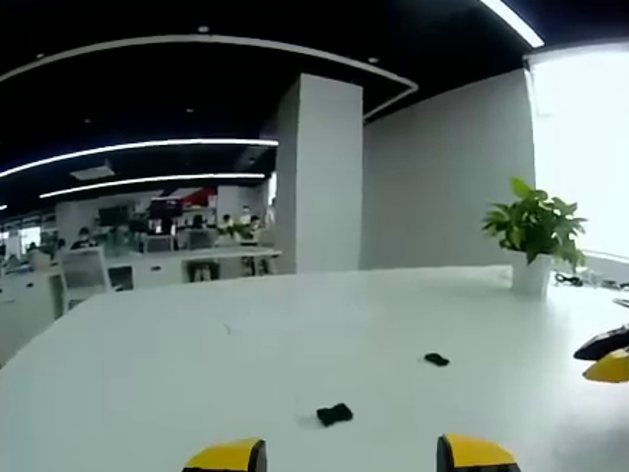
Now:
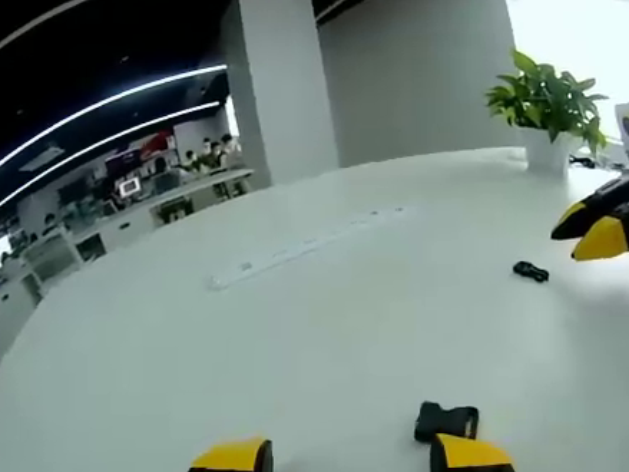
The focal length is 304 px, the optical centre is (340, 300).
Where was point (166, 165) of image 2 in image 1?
[203, 223]
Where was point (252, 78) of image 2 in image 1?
[297, 161]
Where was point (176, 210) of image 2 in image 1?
[204, 268]
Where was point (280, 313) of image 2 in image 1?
[272, 358]
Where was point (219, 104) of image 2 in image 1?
[264, 177]
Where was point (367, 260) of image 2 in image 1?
[335, 340]
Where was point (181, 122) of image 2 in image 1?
[225, 184]
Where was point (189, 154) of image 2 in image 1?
[226, 217]
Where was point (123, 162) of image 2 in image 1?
[165, 207]
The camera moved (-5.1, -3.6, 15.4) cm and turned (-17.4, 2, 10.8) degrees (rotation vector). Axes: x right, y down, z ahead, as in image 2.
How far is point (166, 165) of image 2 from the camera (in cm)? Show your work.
Same point in image 1: (203, 223)
Lens distortion: too large to triangulate
Depth by eye: about 400.3 cm
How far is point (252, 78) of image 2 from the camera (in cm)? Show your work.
Same point in image 1: (297, 161)
Lens distortion: too large to triangulate
Depth by eye: about 193.3 cm
